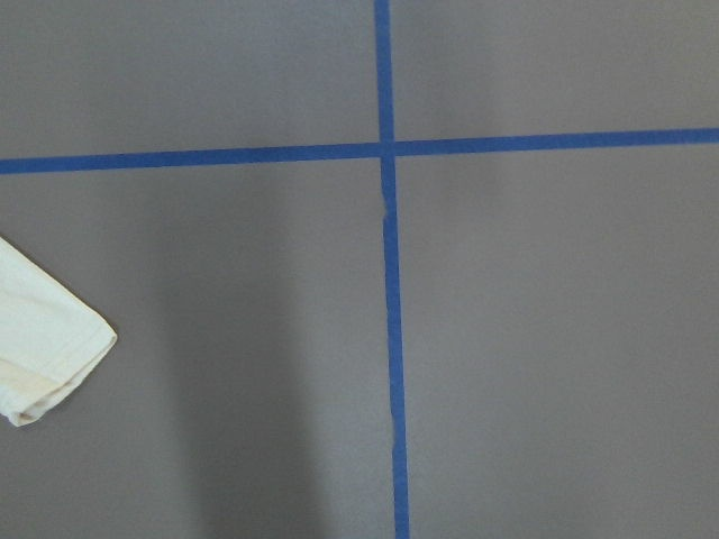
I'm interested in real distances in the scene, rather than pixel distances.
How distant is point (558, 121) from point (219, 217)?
0.236 meters

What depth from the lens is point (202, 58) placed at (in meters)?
0.344

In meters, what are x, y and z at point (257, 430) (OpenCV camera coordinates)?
(-0.071, 0.112, 0.358)

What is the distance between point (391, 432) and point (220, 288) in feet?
0.503

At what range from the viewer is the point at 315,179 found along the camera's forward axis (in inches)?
13.72

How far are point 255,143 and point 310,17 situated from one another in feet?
0.296

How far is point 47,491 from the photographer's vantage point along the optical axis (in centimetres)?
36.1

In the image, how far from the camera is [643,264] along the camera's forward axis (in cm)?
35.1

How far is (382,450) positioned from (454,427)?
0.171ft

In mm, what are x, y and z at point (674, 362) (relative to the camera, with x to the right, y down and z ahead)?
(215, 65, 355)

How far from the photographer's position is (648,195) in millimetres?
348

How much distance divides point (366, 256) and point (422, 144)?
84 mm

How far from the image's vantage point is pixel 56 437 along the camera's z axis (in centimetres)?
35.9

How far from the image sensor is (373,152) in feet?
1.139

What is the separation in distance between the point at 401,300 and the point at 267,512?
17.4 centimetres

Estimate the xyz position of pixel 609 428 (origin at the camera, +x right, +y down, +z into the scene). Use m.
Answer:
(0.171, 0.111, 0.357)

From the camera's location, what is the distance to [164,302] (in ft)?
1.158

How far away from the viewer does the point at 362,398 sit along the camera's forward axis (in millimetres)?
356
